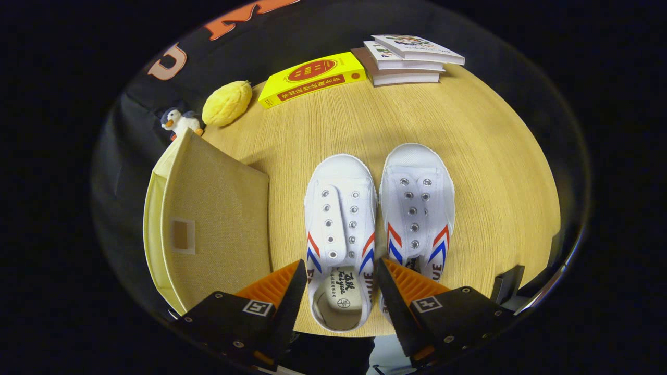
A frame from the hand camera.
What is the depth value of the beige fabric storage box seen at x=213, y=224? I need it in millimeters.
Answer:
~151mm
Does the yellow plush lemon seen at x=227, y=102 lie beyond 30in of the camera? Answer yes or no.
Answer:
no
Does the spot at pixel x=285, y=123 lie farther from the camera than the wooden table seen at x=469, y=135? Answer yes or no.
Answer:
yes
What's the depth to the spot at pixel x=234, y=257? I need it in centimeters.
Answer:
~16.6cm
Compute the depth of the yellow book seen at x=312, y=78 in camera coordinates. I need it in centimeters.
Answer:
~30.1cm
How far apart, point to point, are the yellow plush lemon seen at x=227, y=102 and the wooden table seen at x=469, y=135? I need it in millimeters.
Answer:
~545mm
